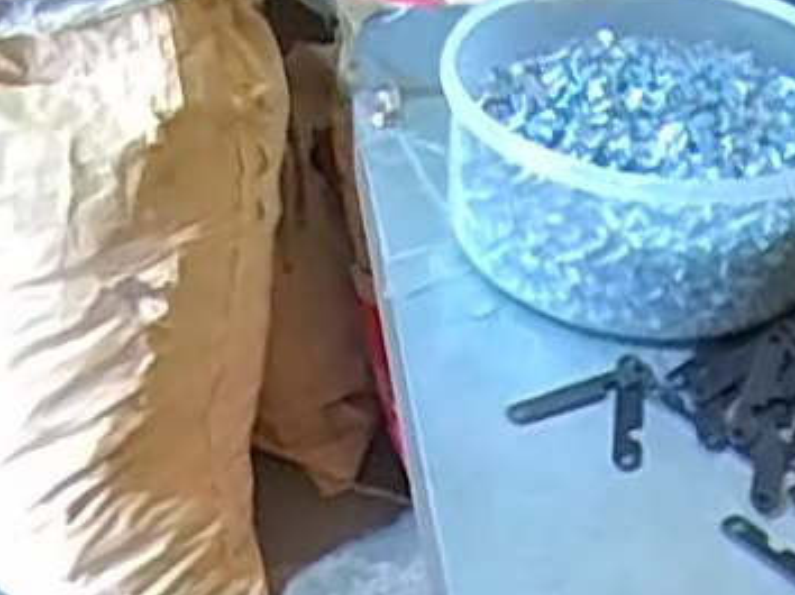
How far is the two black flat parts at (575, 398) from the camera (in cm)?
46.4
